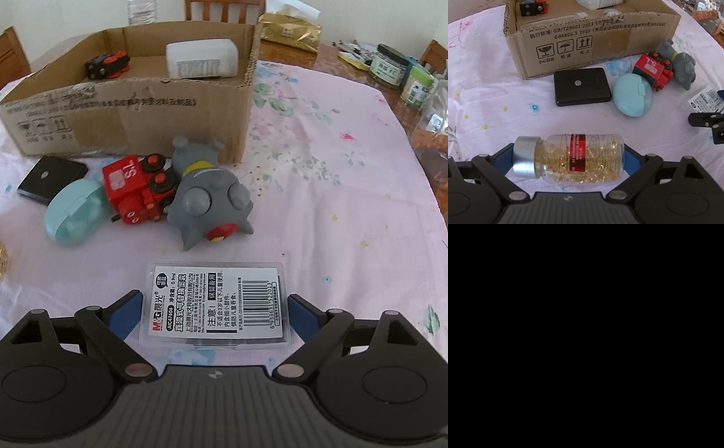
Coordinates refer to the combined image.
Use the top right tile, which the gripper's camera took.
the red toy train near (653, 71) camera depth (inches)	8.1
spatial distance the point at (638, 13) to the silver cap near (526, 157) (inches)	7.9
the open brown cardboard box near (593, 43) camera range (inches)	7.8
the small black-and-red toy block near (533, 5) → the black rectangular case near (581, 86) length (inches)	7.5
the small black-and-red toy block near (533, 5) camera range (inches)	10.0
depth to the point at (472, 88) (inches)	7.7
